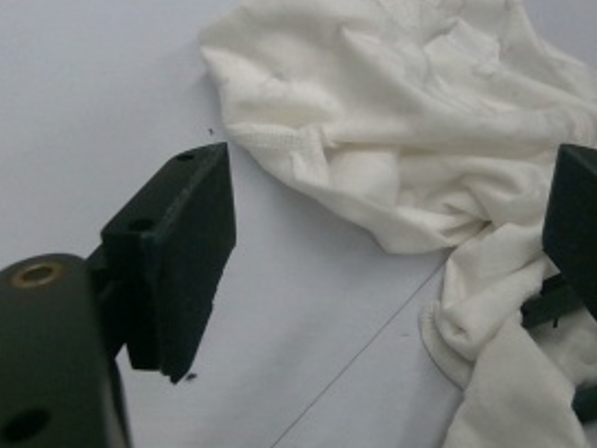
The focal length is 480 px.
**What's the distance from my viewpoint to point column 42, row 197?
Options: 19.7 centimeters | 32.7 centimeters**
19.7 centimeters

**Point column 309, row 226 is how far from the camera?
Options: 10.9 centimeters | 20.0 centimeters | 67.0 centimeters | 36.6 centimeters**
20.0 centimeters

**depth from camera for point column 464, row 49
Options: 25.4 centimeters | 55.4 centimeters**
25.4 centimeters

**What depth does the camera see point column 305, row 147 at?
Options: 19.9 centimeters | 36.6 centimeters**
19.9 centimeters

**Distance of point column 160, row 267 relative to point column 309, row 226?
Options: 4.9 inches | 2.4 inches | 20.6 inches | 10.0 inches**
4.9 inches

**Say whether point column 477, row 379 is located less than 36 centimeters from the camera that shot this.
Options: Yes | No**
Yes

